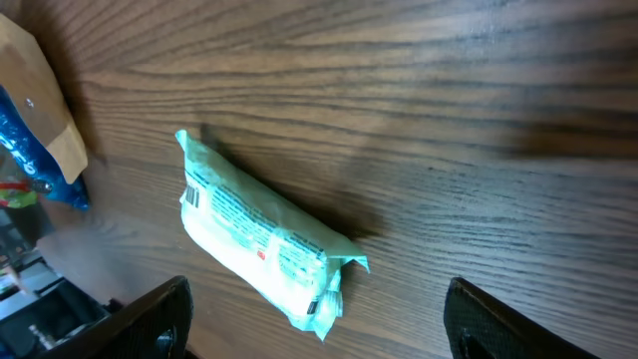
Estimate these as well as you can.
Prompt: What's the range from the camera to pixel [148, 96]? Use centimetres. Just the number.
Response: 22.3

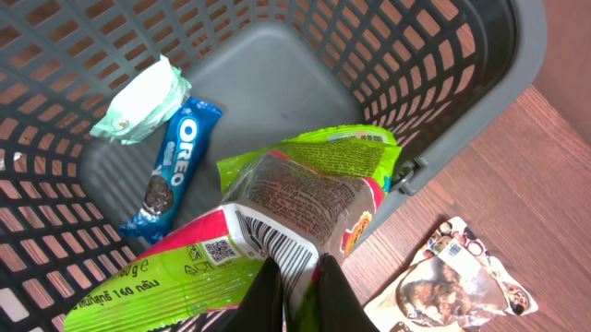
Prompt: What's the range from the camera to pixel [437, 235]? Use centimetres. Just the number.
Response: 44.7

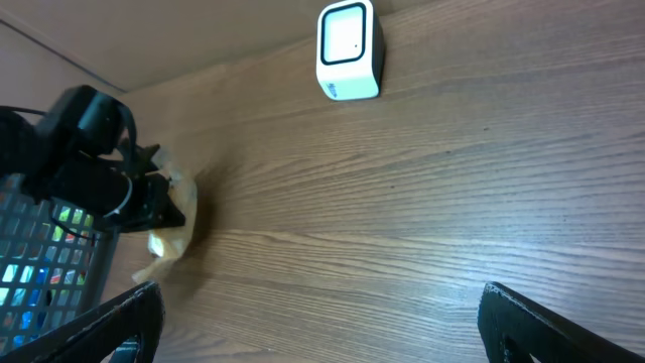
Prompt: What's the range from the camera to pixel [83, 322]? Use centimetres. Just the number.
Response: 6.8

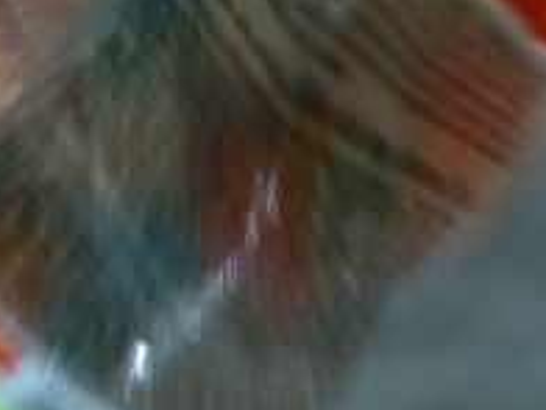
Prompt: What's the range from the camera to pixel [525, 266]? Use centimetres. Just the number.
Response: 13.9

